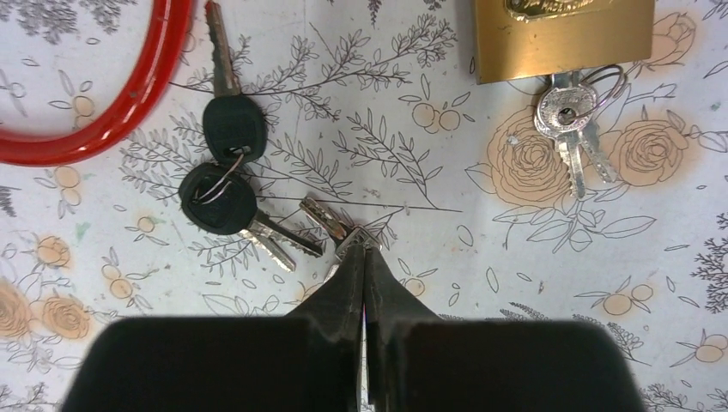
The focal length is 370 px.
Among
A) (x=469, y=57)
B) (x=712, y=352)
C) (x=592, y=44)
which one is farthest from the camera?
(x=712, y=352)

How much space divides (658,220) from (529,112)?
7.0 cm

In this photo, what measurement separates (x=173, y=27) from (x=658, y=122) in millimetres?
188

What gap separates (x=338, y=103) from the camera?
0.151 meters

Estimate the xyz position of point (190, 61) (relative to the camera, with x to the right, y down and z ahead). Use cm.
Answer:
(-7.3, -6.2, 15.2)

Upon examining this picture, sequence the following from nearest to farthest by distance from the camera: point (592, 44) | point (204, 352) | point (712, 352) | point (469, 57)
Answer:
point (204, 352)
point (592, 44)
point (469, 57)
point (712, 352)

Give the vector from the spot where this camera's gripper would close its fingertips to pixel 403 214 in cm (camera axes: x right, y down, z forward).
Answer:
(1.7, -1.7, 1.2)

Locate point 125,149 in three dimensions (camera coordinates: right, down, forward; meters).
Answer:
(-0.110, -0.028, 0.167)

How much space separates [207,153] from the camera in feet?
0.536

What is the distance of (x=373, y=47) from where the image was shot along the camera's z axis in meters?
0.143

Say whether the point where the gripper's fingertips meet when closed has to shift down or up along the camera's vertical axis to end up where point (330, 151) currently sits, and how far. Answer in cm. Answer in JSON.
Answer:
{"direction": "up", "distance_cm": 4.3}

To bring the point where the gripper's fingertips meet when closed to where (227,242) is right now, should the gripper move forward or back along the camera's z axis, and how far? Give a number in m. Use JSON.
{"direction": "forward", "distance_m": 0.026}

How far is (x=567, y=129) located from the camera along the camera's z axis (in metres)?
0.136

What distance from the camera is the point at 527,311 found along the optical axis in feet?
0.551

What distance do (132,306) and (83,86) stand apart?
0.110m

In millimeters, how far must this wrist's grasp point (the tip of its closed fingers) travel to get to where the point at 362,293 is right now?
53

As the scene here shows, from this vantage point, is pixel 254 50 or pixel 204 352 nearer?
pixel 204 352

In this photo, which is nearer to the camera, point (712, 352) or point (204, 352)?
point (204, 352)

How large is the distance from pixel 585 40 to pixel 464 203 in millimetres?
71

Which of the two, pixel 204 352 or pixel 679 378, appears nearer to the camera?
pixel 204 352

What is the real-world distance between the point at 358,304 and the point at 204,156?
0.112 metres

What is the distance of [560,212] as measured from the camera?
0.153 metres

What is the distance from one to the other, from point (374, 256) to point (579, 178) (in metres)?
0.088

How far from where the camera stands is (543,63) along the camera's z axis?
0.123m

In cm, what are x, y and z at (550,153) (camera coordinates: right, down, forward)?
(7.3, -2.3, 14.7)

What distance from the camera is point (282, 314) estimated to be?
18.3 cm

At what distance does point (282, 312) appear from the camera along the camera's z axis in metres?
0.183
